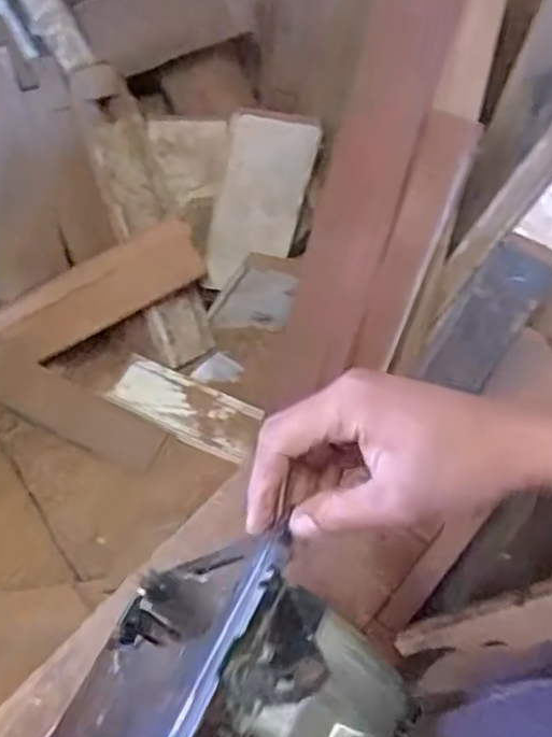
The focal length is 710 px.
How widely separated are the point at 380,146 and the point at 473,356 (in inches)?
17.56

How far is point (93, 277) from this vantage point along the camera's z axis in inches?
55.25

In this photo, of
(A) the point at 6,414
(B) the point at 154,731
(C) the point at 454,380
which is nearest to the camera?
(B) the point at 154,731

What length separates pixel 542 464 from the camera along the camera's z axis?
1.105ft

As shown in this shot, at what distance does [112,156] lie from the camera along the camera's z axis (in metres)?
1.374

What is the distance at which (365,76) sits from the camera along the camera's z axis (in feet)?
3.980

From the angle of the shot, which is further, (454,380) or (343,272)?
(343,272)

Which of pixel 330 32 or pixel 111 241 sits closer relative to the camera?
pixel 330 32

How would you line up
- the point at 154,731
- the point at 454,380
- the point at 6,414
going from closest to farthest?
the point at 154,731 → the point at 454,380 → the point at 6,414

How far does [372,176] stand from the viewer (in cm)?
135.8

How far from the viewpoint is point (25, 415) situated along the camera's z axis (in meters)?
1.371

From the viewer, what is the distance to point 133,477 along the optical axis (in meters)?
1.425

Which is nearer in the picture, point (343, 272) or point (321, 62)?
point (321, 62)

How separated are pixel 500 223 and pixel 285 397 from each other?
2.357ft

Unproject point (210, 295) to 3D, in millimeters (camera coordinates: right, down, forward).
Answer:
(-144, -161, 1543)

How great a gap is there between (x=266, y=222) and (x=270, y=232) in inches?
1.14

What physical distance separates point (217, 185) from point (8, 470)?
708 millimetres

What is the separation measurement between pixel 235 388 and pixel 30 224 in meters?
0.557

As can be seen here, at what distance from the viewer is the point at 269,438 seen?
35.3 cm

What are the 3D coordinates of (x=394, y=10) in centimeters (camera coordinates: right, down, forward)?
(18.3, -55.5, 109.0)

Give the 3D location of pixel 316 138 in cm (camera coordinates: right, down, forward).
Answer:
(7.8, -43.9, 133.9)

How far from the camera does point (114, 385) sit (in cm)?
144.8

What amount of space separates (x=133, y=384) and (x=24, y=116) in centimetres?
55.2
